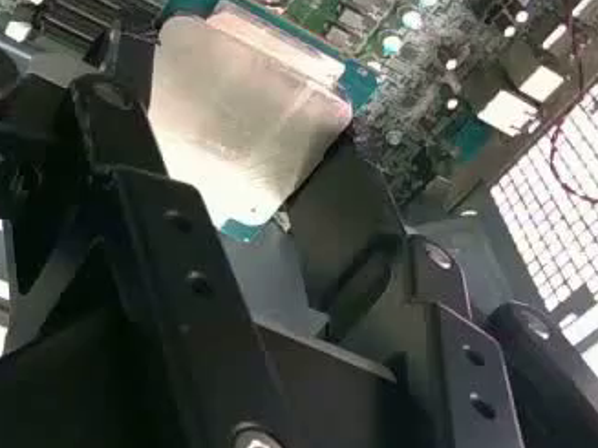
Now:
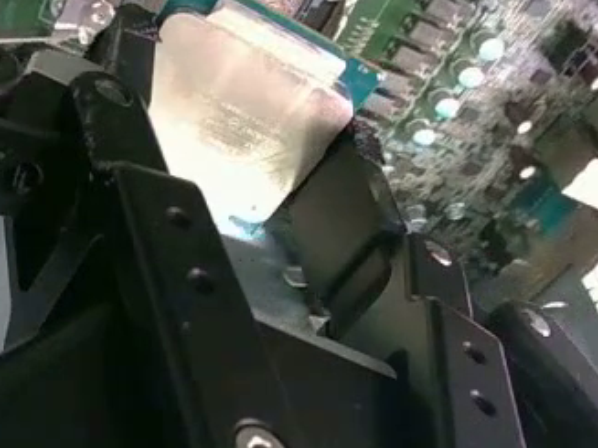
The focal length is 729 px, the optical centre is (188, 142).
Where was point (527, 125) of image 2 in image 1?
[454, 63]
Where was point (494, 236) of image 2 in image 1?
[424, 160]
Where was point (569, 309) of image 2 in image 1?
[480, 215]
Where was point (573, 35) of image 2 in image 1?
out of view
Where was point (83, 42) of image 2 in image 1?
out of view
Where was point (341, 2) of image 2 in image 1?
out of view
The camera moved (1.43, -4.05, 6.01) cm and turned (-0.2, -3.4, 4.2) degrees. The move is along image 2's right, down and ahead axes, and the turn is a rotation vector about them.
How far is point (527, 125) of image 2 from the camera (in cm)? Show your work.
Same point in image 1: (454, 63)
Lens distortion: small
Without the rotation = (454, 63) rotated by (0.2, 3.4, -4.2) degrees = (497, 37)
Shift in y = 37 - 125 = -88 px
Pixels from centre = 37 - 142 = -105 px
Depth = (focal length * move down - pixels from centre * move ahead) / shift = (729 * (-4.05) - (-105) * 6.01) / (-88) = (-2952.45 - (-631.05)) / (-88) = -2321.4 / (-88) = 26.4 cm
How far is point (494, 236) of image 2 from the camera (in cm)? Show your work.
Same point in image 1: (424, 160)
Lens distortion: small
Without the rotation = (424, 160) rotated by (0.2, 3.4, -4.2) degrees = (473, 139)
Shift in y = 139 - 236 = -97 px
Pixels from centre = 139 - 142 = -3 px
Depth = (focal length * move down - pixels from centre * move ahead) / shift = (729 * (-4.05) - (-3) * 6.01) / (-97) = (-2952.45 - (-18.03)) / (-97) = -2934.42 / (-97) = 30.3 cm
